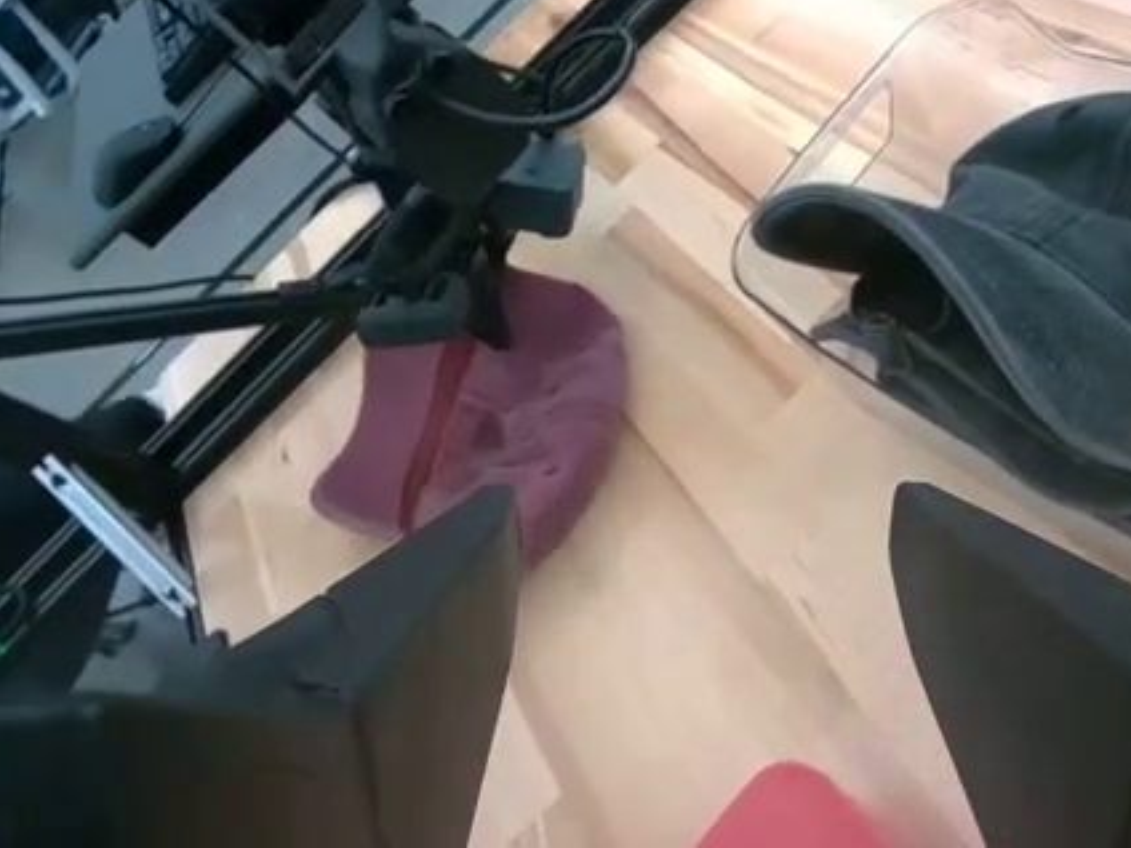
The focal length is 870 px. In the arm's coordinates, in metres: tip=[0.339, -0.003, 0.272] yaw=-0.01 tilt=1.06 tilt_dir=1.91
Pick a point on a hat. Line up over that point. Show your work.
Hat: pixel (481, 417)
Going straight down, the gripper lands at: (1073, 807)
Offset right in the picture ≈ -0.268 m
Offset up in the picture ≈ 0.229 m
Picture right, in the arm's axes = (cos(yaw), sin(yaw)) = (cos(-0.01), sin(-0.01)) = (1.000, -0.010)
Picture up, in the arm's axes = (-sin(yaw), cos(yaw)) = (0.010, 1.000)
Move = offset right × picture right + offset up × picture up = -0.268 × (1.000, -0.010) + 0.229 × (0.010, 1.000) = (-0.266, 0.232) m
Goal = tip + move = (0.339, -0.003) + (-0.266, 0.232) = (0.073, 0.229) m
Distance to move = √((-0.266)² + 0.232²) = 0.353 m
Lined up already (within 0.02 m)? 0.353 ≥ 0.02, so no
